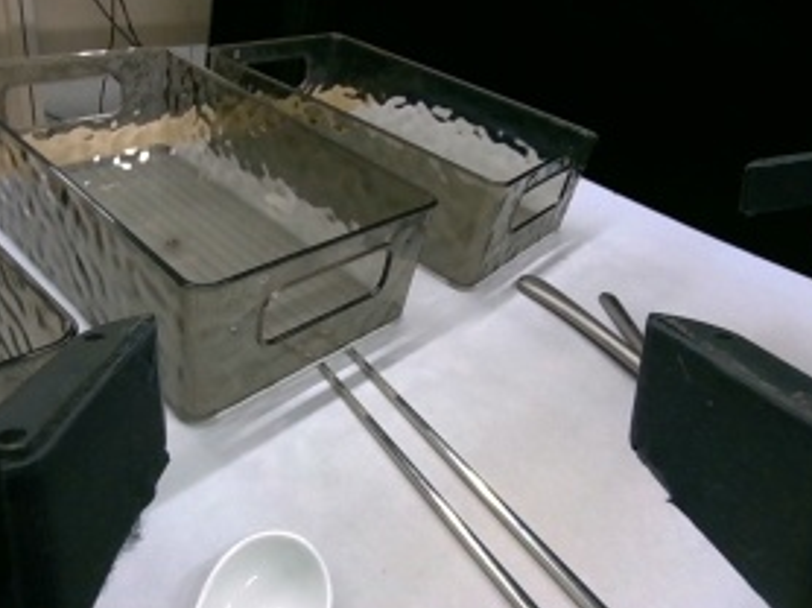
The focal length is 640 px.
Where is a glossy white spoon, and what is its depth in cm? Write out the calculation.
Position in the image: (267, 594)
Edges: (203, 593), (331, 593)
Apparent size = 331 - 203 = 128 px
Actual size ≈ 4.3 cm
Distance = focal length · actual size / apparent size = 640 · 4.3 / 128 = 21.5 cm
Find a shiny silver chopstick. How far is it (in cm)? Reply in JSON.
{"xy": [530, 606], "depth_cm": 23.6}
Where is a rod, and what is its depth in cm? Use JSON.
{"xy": [544, 296], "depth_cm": 41.0}
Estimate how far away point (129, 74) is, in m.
0.449
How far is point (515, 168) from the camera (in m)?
0.511
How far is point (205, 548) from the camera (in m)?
0.236
